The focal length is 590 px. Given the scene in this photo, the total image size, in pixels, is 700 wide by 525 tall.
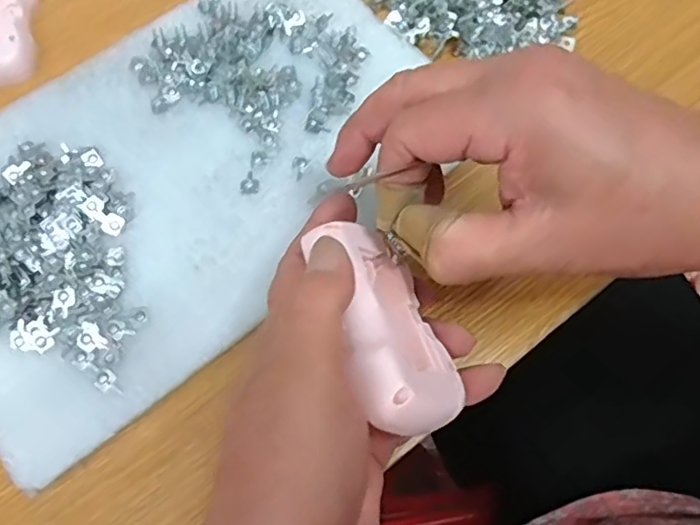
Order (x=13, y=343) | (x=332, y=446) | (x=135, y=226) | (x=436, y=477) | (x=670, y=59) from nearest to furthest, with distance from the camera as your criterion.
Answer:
(x=332, y=446)
(x=13, y=343)
(x=135, y=226)
(x=670, y=59)
(x=436, y=477)

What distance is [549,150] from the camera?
196 millimetres

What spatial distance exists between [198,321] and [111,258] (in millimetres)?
56

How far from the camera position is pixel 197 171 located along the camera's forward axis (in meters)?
0.31

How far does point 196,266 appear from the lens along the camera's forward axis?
0.30m

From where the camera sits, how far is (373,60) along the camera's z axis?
352mm

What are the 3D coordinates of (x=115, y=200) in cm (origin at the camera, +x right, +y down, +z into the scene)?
(-12.6, -3.3, 30.0)

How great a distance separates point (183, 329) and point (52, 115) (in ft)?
0.49

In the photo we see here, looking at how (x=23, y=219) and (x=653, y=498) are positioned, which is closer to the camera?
(x=23, y=219)

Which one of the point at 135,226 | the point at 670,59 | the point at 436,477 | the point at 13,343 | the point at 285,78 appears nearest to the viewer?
the point at 13,343

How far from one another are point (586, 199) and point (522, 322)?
12.4cm

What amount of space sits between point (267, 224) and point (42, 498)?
0.17 m

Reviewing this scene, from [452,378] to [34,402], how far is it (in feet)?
0.62

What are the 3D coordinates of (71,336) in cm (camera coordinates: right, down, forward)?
(-13.6, 3.6, 27.4)

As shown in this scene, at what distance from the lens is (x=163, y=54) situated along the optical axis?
1.098 feet

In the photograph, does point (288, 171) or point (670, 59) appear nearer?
point (288, 171)

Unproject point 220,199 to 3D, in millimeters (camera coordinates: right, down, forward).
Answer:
(-71, -34, 309)

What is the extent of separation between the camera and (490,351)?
311 millimetres

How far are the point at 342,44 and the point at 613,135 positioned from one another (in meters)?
0.20

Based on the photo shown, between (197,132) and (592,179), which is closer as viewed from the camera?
(592,179)

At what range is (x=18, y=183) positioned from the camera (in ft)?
0.97

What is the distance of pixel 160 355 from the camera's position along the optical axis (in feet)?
0.92

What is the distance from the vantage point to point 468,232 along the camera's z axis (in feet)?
0.70
